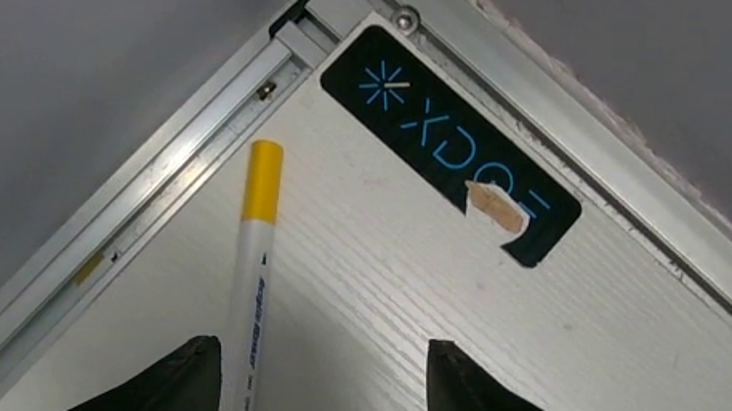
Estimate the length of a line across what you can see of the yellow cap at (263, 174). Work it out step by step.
Physical span ≈ 3.0 cm
Opposite edges: (258, 220), (268, 140)
Span in the image = √((268 − 258)² + (220 − 140)²) = 81 px
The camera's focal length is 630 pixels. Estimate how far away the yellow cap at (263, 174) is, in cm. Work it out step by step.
Depth = focal length × physical span ÷ span in the image = 630 × 3.0 ÷ 81 = 23.3 cm
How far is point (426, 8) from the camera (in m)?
0.28
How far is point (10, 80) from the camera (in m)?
0.19
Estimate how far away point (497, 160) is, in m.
0.25
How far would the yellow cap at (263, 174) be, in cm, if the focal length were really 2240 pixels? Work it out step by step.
Depth = focal length × physical span ÷ span in the image = 2240 × 3.0 ÷ 81 = 83.0 cm
